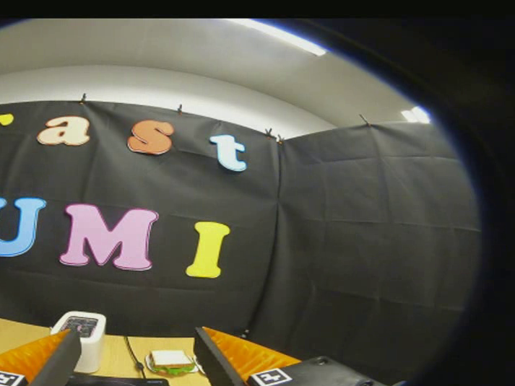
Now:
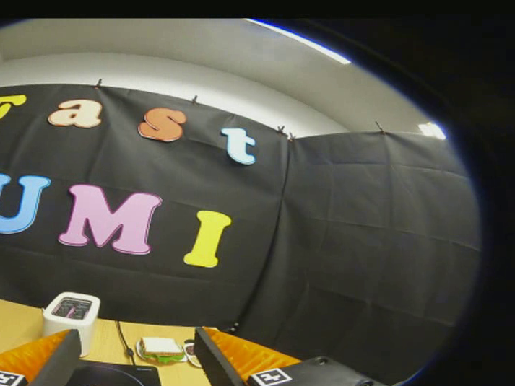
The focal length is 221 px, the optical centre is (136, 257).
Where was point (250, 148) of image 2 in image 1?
[241, 155]
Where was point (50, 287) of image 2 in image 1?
[56, 307]
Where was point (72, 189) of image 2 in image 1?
[68, 209]
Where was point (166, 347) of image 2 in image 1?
[175, 359]
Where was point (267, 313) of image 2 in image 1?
[276, 319]
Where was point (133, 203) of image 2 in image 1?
[130, 219]
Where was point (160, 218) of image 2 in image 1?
[158, 232]
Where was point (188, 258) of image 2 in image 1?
[190, 270]
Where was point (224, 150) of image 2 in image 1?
[214, 158]
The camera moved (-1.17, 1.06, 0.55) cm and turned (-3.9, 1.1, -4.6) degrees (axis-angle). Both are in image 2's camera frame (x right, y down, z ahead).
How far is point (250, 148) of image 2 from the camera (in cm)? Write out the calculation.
In image 1: (241, 155)
Lens distortion: too large to triangulate
Estimated depth ≈ 79.4 cm
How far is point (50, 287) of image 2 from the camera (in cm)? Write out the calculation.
In image 1: (56, 307)
Lens distortion: too large to triangulate
Estimated depth ≈ 85.5 cm
